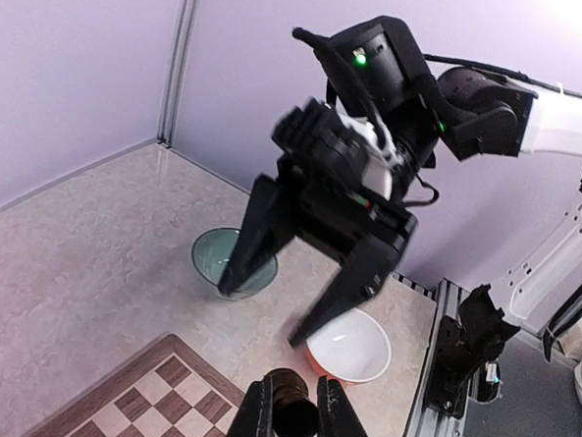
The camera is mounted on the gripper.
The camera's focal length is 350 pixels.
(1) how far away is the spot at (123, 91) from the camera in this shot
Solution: about 0.633 m
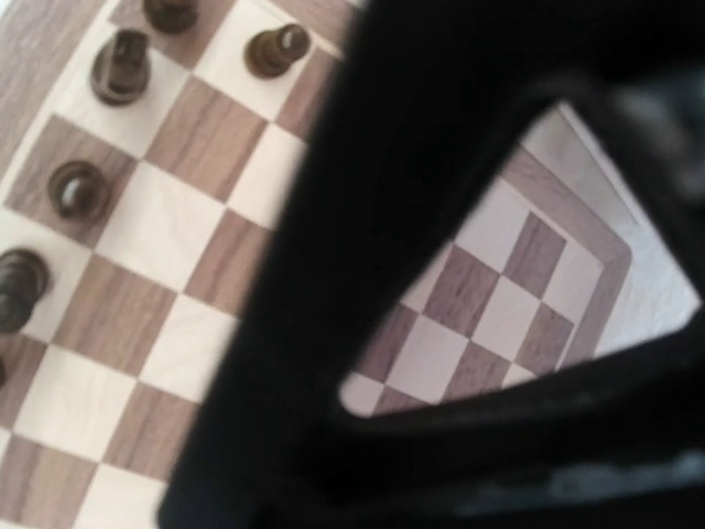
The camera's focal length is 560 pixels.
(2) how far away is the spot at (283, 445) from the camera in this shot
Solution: about 0.044 m
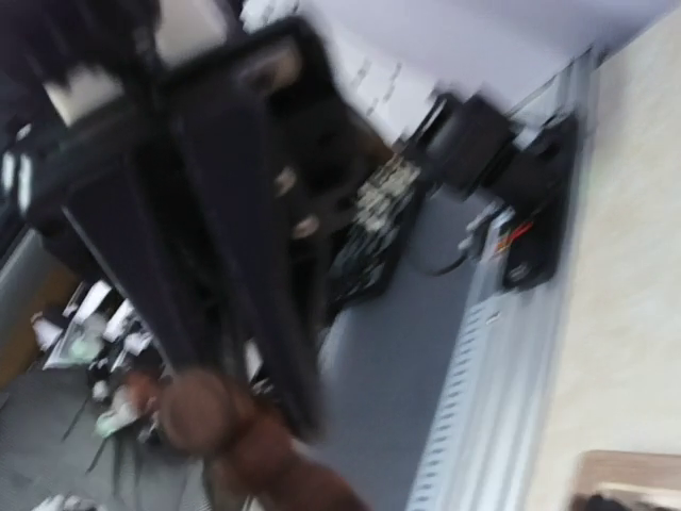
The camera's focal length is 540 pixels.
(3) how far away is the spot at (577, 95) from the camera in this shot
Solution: about 0.557 m
